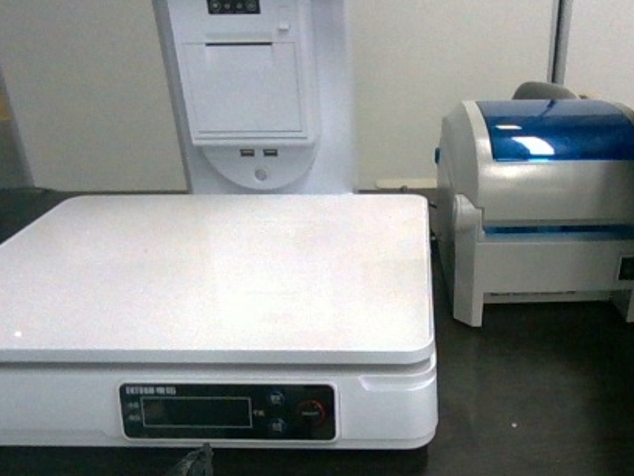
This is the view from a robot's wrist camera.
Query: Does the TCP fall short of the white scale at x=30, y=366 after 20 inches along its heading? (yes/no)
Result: No.
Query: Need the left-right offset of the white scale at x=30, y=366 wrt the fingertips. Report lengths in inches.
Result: Left: 9.4 inches.
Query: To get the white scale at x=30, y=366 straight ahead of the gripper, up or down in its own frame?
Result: Down.
